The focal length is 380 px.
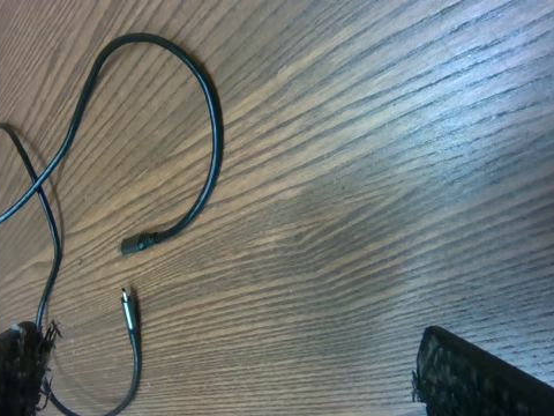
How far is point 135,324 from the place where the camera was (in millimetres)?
264

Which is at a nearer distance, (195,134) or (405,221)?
(405,221)

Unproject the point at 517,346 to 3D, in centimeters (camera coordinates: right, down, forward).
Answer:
(9.0, 5.2, 15.1)

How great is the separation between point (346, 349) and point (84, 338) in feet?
0.766

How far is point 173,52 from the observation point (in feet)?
0.673

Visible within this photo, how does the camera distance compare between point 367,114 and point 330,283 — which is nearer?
point 367,114

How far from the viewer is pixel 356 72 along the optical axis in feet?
0.531

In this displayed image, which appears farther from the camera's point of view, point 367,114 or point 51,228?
point 51,228

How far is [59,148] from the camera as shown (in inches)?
10.93

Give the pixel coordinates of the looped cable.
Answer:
(216,130)

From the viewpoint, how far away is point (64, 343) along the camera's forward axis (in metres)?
0.324

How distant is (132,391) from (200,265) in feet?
0.450

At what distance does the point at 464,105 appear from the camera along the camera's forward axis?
0.146 metres

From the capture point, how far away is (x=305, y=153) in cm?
17.9

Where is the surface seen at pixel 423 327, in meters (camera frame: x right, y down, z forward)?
(0.062, 0.051, 0.167)

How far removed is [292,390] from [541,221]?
0.143m

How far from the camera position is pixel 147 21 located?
213 millimetres

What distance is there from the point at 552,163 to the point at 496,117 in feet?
0.077
